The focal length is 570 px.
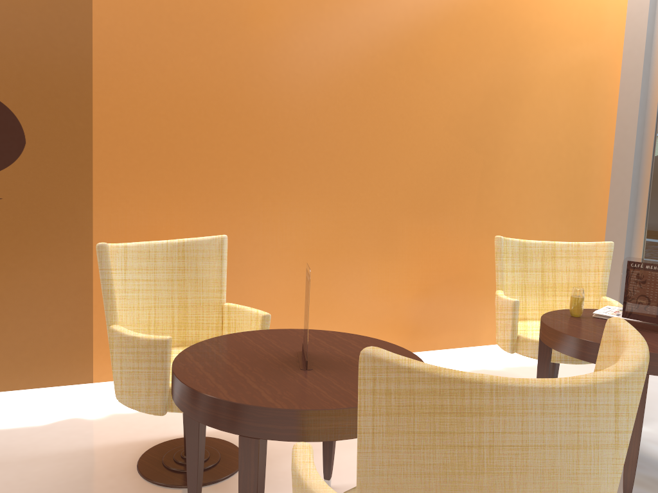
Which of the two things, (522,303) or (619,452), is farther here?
(522,303)

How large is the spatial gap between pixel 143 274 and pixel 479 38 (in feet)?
9.49

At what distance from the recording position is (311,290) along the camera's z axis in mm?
3772

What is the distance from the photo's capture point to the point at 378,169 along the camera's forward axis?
3.87m

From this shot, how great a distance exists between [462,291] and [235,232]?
1812mm

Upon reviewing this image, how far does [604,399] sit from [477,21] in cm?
364

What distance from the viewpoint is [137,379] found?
2.27m

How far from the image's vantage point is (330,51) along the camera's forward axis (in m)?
3.63

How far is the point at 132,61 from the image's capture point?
10.4ft

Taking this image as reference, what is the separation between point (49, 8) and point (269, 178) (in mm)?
1479

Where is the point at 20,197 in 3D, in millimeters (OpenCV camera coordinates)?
(-1631, -260, 3016)

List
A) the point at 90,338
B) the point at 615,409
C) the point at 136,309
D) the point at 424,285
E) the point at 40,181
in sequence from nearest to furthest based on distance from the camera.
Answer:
the point at 615,409, the point at 136,309, the point at 40,181, the point at 90,338, the point at 424,285

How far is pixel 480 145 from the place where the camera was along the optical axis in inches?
165

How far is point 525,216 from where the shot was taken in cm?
444

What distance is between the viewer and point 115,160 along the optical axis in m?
3.19

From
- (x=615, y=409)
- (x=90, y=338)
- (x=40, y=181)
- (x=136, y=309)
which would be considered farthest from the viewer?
(x=90, y=338)

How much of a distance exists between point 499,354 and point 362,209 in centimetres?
175

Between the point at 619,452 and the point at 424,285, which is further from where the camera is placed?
the point at 424,285

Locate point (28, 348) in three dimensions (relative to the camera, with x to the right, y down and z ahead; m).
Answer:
(-1.64, 0.56, 3.12)

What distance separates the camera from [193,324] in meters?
2.86

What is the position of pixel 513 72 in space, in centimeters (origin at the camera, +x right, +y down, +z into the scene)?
(137, -129, 424)

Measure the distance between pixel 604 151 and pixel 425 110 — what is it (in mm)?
1786

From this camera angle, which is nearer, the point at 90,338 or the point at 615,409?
the point at 615,409
